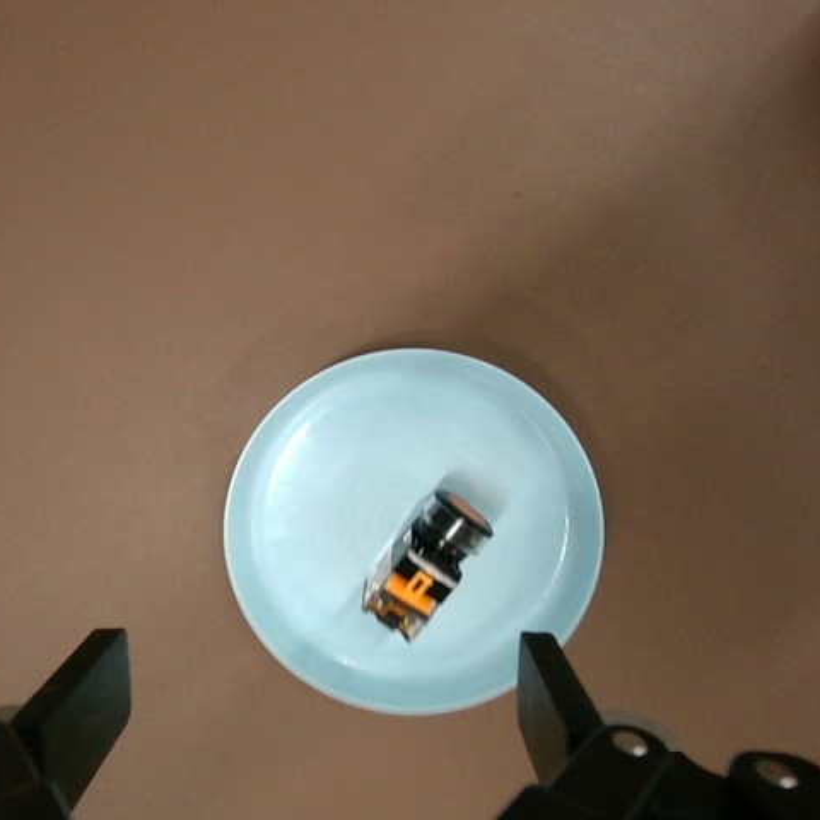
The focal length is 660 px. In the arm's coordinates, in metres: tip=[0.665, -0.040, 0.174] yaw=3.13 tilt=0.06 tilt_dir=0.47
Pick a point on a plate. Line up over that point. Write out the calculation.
Plate: pixel (328, 513)
Where the gripper would land: (362, 503)
Gap right in the image ≈ -0.017 m
Gap up in the image ≈ -0.005 m
Image right, in the arm's axes = (cos(yaw), sin(yaw)) = (cos(3.13), sin(3.13)) = (-1.000, 0.012)
Image up, in the arm's axes = (-sin(yaw), cos(yaw)) = (-0.012, -1.000)
Move = gap right × image right + gap up × image up = -0.017 × (-1.000, 0.012) + (-0.005) × (-0.012, -1.000) = (0.017, 0.005) m
Goal = tip + move = (0.665, -0.040) + (0.017, 0.005) = (0.682, -0.035) m
Length of the move = √(0.017² + 0.005²) = 0.018 m
Lined up already (within 0.02 m)? 0.018 < 0.02, so yes
